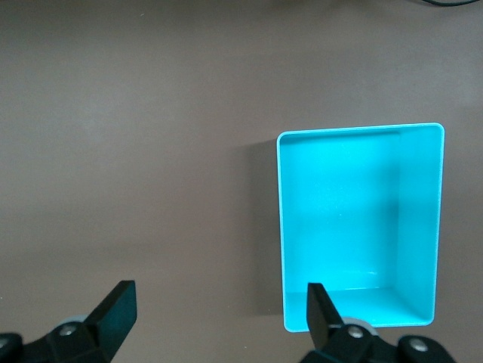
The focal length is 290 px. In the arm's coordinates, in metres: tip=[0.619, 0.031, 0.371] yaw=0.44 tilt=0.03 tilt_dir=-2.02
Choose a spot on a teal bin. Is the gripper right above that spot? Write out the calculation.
Teal bin: pixel (359, 188)
Where the gripper would land: (240, 187)
Gap right in the picture ≈ 0.215 m
Gap up in the picture ≈ -0.004 m
Picture right, in the arm's axes = (cos(yaw), sin(yaw)) = (cos(0.44), sin(0.44)) = (0.905, 0.426)
Picture up, in the arm's axes = (-sin(yaw), cos(yaw)) = (-0.426, 0.905)
Move = gap right × picture right + gap up × picture up = 0.215 × (0.905, 0.426) + (-0.004) × (-0.426, 0.905) = (0.196, 0.088) m
Target = tip + move = (0.619, 0.031) + (0.196, 0.088) = (0.815, 0.119) m
Distance to move = √(0.196² + 0.088²) = 0.215 m
Lined up (within 0.02 m)? 0.215 ≥ 0.02, so no
